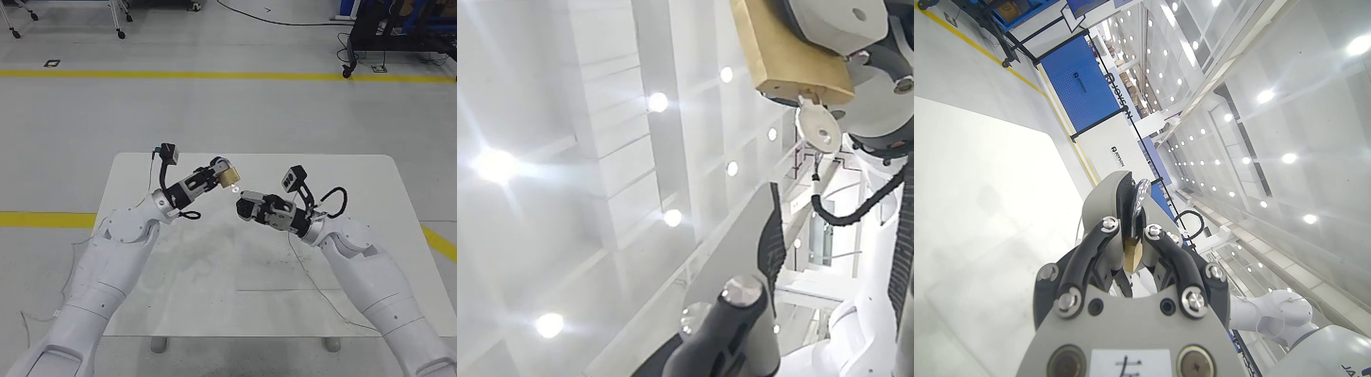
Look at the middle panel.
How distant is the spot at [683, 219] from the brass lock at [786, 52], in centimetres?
approximately 505 cm
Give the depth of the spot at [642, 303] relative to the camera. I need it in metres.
approximately 4.77 m
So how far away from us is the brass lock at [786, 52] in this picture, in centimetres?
approximately 13 cm
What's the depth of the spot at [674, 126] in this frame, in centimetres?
approximately 473 cm
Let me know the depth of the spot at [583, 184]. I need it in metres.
approximately 4.17 m
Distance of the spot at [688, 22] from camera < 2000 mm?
no
